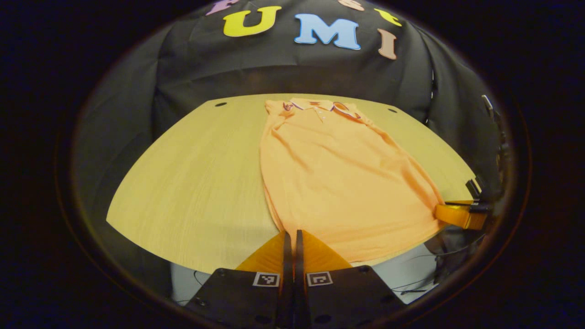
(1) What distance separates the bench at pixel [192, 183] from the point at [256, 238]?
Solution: 160 mm
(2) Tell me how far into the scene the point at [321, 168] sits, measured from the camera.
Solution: 249 mm
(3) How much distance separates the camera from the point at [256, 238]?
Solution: 155 mm
